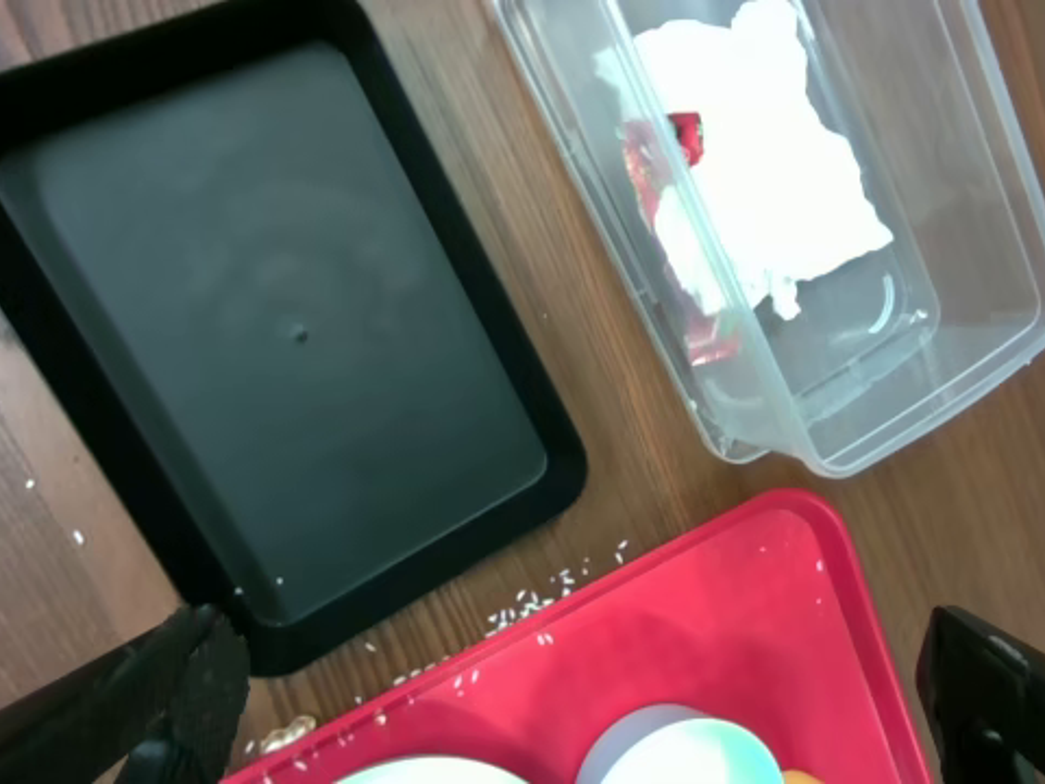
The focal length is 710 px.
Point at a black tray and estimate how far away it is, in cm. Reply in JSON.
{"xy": [186, 186], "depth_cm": 32.8}
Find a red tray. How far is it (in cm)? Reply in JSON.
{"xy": [728, 628], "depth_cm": 42.1}
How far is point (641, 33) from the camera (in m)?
0.39
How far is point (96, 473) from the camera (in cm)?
31.8
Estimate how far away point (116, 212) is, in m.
0.32
